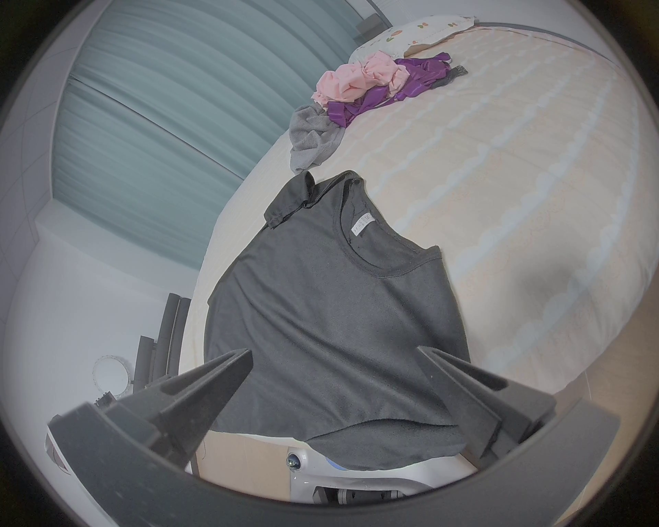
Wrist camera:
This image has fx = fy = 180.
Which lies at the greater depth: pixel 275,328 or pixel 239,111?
pixel 239,111
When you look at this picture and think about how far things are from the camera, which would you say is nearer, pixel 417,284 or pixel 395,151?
pixel 417,284
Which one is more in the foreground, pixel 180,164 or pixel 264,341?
pixel 264,341
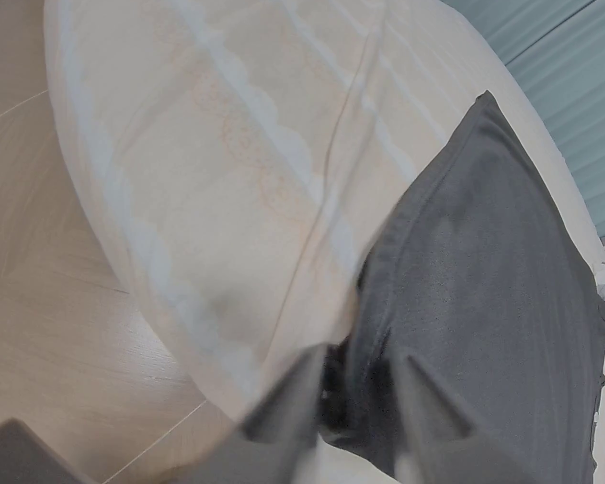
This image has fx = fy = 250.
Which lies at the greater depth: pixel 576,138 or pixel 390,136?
pixel 576,138
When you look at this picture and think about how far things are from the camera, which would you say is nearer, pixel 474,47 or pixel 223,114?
pixel 223,114
